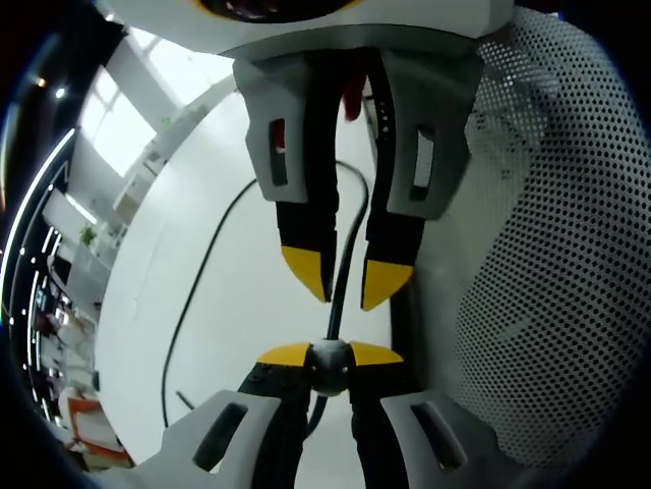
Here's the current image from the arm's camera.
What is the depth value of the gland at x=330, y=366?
around 90 mm

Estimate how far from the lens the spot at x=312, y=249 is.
around 93 mm

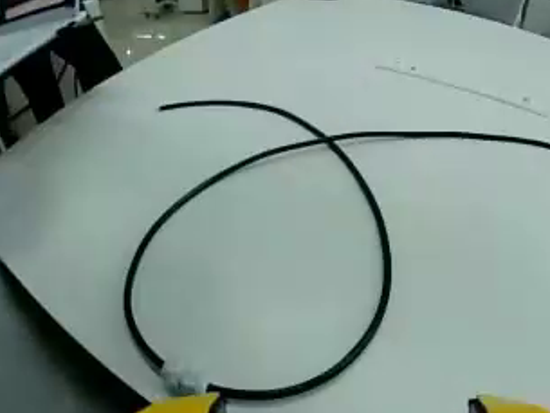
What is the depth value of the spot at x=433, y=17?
around 810 mm

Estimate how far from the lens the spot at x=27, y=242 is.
around 368 mm

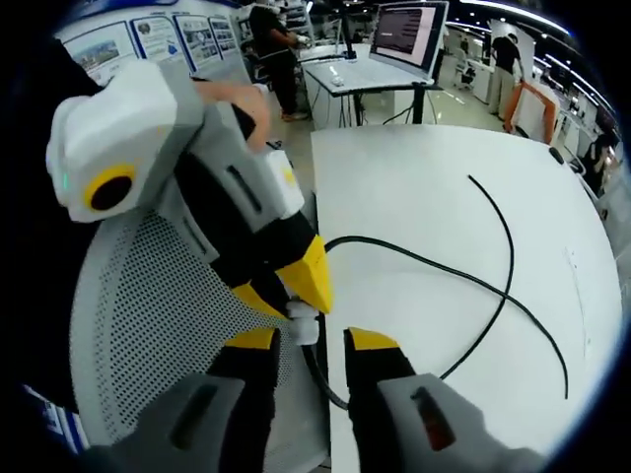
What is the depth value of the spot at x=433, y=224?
around 298 mm

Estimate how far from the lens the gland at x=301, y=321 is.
around 122 mm

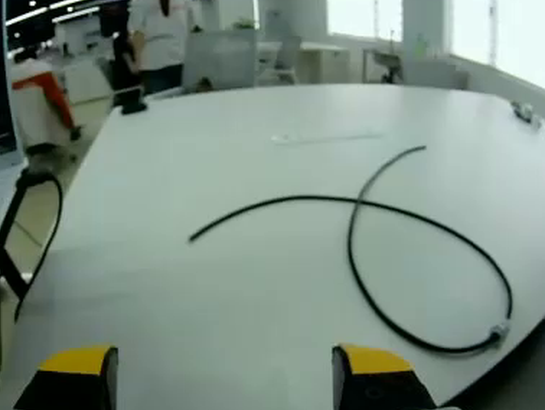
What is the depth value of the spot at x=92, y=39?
around 4148 mm

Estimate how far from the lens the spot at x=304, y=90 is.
around 1138 mm

